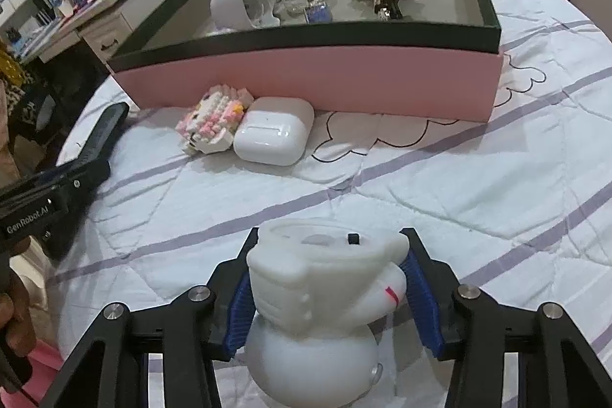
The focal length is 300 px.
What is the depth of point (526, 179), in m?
0.127
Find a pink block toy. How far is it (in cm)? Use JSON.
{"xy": [212, 123], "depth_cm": 16.3}
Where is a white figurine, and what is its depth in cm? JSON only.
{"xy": [322, 315], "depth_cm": 7.8}
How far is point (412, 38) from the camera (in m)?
0.125
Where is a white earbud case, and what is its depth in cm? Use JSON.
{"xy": [273, 135], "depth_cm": 15.8}
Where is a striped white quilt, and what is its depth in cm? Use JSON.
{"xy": [509, 177], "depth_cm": 13.0}
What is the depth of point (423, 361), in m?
0.094
